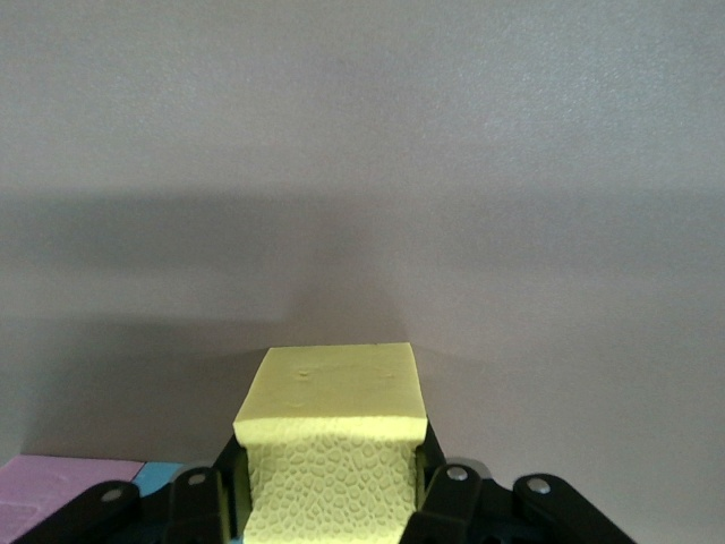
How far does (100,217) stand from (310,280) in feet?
0.287

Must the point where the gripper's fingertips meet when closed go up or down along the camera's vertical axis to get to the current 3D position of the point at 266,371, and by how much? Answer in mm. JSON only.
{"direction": "up", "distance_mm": 24}

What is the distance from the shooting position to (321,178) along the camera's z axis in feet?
0.547

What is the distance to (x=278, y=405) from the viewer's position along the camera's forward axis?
5.31 inches

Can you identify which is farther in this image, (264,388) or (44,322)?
(44,322)

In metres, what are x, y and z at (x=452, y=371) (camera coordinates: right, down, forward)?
(0.037, 0.041, 0.186)

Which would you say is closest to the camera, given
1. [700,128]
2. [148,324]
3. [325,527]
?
[325,527]

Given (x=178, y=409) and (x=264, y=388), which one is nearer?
(x=264, y=388)

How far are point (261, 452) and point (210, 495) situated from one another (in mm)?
23

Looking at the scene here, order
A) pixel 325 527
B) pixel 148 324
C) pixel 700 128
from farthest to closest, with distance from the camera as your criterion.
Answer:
pixel 148 324 → pixel 700 128 → pixel 325 527

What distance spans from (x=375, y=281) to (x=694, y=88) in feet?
0.441

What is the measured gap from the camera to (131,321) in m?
0.185

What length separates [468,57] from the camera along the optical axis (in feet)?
0.506

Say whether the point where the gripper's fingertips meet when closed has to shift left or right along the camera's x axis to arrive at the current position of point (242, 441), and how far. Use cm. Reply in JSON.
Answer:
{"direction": "left", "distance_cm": 2.5}

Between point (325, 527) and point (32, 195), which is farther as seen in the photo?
point (32, 195)

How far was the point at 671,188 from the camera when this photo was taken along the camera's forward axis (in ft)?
0.537

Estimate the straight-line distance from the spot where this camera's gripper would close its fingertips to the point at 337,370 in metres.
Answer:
0.026

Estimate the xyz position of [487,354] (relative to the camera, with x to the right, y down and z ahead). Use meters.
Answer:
(0.051, 0.034, 0.183)

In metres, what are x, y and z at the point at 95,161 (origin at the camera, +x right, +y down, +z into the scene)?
(-0.104, -0.043, 0.168)

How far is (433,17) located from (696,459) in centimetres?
21.5

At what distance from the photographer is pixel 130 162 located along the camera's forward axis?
0.549ft

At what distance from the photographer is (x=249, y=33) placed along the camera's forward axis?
0.154 metres

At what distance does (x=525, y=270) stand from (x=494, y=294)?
15 mm

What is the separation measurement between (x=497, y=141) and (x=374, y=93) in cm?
4.9

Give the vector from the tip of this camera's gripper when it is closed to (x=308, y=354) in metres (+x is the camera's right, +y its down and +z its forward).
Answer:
(-0.012, -0.027, 0.013)

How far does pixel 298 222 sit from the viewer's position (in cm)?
17.1

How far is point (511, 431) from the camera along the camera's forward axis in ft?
0.630
